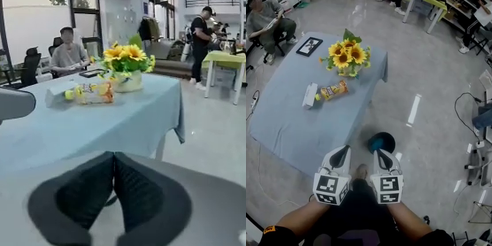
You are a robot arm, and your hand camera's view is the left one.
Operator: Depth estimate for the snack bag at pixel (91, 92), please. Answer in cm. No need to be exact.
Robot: 38 centimetres
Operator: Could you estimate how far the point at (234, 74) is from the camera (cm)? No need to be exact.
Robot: 232 centimetres
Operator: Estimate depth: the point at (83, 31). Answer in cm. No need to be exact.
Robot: 299 centimetres
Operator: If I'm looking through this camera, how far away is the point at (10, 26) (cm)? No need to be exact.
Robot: 172 centimetres
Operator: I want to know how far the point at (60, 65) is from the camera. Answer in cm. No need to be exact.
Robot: 173 centimetres
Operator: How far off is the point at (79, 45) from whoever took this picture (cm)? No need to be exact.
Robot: 175 centimetres
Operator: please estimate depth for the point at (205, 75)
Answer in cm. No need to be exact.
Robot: 302 centimetres
